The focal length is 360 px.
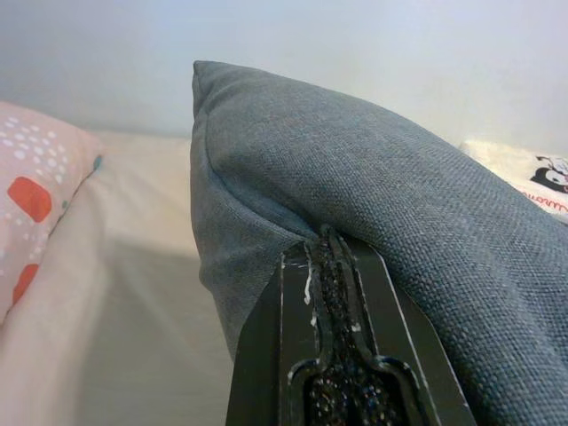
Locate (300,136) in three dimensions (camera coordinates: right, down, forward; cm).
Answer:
(0.4, -3.0, 13.4)

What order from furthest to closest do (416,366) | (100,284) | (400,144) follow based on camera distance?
(100,284), (400,144), (416,366)

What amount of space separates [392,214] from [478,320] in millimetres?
31

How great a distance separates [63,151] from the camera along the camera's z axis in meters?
0.59

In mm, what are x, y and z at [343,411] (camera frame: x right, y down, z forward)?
(9, 31, 56)

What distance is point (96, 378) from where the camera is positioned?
38.1 cm

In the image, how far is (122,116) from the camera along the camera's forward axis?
2.753 ft

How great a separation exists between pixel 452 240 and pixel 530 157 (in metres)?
1.14

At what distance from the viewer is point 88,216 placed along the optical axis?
58.5cm

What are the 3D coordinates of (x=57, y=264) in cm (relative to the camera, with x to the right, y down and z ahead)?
(-32.4, 7.0, 49.6)

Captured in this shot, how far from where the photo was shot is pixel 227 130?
18.0cm

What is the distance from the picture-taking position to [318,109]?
159 millimetres

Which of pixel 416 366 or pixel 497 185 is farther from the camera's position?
pixel 497 185

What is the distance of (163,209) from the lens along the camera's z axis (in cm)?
63.3

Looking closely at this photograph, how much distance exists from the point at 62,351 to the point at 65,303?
0.07 meters

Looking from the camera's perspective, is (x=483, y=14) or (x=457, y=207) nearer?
(x=457, y=207)

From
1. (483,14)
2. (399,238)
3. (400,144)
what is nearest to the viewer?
(399,238)

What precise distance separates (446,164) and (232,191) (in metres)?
0.08

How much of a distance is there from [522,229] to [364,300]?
0.184 feet

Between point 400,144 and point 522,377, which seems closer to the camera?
point 522,377

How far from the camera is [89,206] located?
60.7cm

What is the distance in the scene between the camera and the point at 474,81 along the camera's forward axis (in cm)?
88.7

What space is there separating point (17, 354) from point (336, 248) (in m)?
0.46
